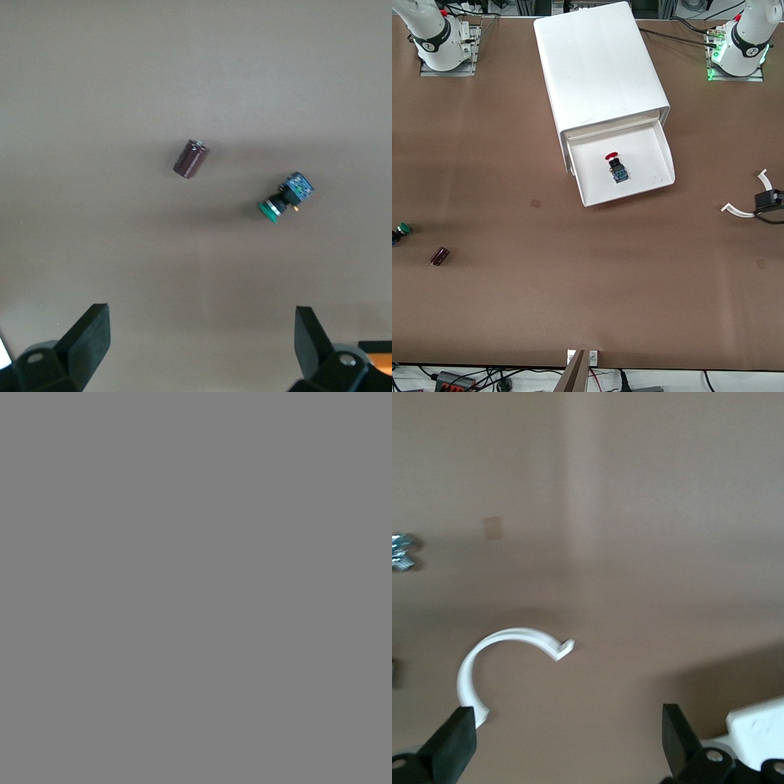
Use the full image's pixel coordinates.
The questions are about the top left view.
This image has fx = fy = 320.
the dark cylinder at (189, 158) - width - 1.2in
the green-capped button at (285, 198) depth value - 18.4in
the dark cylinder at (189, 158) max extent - 2.2in
